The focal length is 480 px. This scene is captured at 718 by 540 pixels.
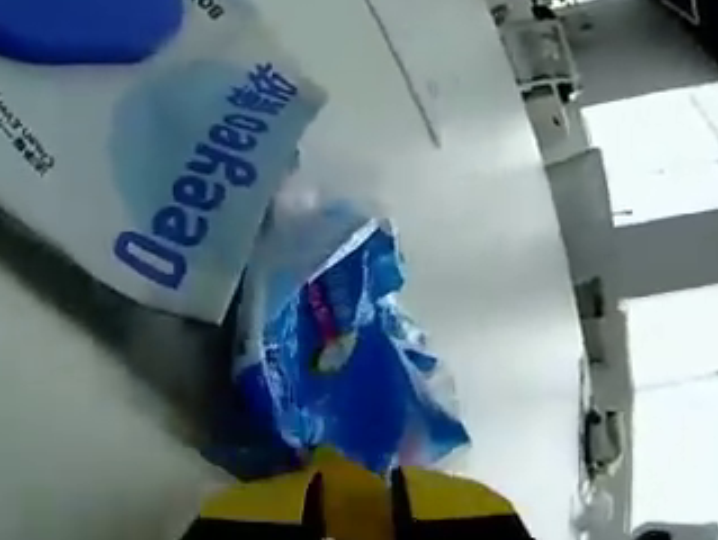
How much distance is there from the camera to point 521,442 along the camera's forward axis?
45.5 cm

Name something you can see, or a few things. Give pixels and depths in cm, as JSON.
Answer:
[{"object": "small blue printed packet", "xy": [340, 336], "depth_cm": 14.8}]

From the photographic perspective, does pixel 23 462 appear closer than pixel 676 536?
Yes

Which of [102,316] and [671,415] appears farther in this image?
[671,415]

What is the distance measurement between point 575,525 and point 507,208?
2.810ft

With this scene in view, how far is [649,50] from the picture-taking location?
12.701ft

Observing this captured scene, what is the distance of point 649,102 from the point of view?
11.361 feet

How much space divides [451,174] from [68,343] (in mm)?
299

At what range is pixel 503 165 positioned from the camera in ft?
1.75

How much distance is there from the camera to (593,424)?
121.9 centimetres

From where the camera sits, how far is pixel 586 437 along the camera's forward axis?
1193 mm

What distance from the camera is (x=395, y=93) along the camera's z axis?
27.3 cm

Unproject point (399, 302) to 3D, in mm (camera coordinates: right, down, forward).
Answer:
(20, 16, 237)

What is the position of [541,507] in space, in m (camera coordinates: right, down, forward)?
(0.242, 0.316, 0.543)

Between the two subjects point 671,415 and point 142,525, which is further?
point 671,415

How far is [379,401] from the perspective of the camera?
162mm

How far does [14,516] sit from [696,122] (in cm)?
432.0

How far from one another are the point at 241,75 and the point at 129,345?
3.32 inches
